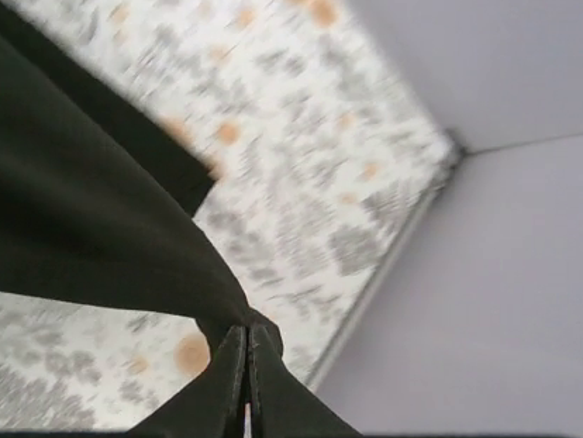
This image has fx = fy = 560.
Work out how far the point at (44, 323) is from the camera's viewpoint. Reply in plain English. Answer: The point at (44, 323) sits about 401 mm away.
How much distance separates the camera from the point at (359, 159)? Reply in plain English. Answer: I'd say 579 mm.
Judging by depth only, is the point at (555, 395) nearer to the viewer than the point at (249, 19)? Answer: Yes
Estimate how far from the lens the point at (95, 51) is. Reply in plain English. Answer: The camera is 432 mm from the point at (95, 51).
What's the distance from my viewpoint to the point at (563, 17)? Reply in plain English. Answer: Looks like 487 mm.
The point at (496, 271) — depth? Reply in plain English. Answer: The point at (496, 271) sits about 526 mm away.
